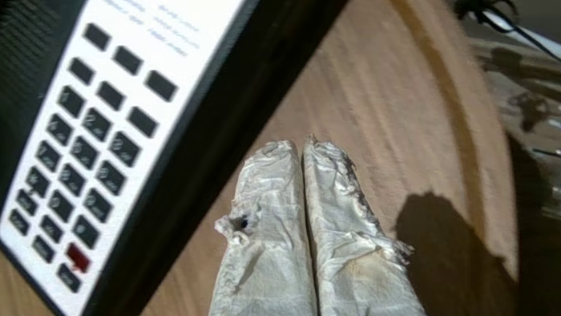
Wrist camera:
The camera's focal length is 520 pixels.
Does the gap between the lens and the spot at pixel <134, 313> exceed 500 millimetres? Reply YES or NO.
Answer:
NO.
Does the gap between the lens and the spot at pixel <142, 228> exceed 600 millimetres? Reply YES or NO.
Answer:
NO.
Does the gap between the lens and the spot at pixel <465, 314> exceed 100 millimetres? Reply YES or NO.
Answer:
YES.
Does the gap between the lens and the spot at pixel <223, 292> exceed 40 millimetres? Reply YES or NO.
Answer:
YES.
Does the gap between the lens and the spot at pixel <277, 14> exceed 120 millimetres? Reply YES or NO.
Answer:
YES.
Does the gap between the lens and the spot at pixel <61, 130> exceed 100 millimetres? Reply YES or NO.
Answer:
YES.
